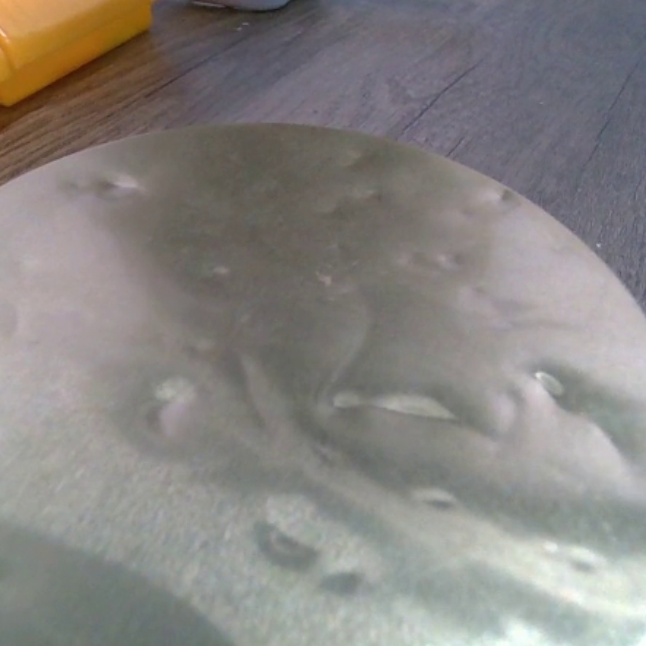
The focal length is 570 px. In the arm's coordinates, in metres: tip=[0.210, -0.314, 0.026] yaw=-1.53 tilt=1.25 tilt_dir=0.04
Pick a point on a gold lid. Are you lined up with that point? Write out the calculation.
Gold lid: at (244, 401)
Spot straight below the gripper: (253, 511)
Offset right in the image: about -0.001 m
Offset up in the image: about -0.015 m, ignoring height (the point only appears above the landing spot because of the viewpoint)
Image right, in the arm's axes = (cos(yaw), sin(yaw)) = (cos(-1.53), sin(-1.53)) = (0.041, -0.999)
Image up, in the arm's axes = (-sin(yaw), cos(yaw)) = (0.999, 0.041)
Move = offset right * image right + offset up * image up = -0.001 * (0.041, -0.999) + (-0.015) * (0.999, 0.041) = (-0.015, 0.000) m
New position = tip + move = (0.210, -0.314) + (-0.015, 0.000) = (0.195, -0.314) m
Length of the move = sqrt((-0.015)^2 + 0.000^2) = 0.015 m
Lined up (within 0.02 m)? 0.015 < 0.02, so yes
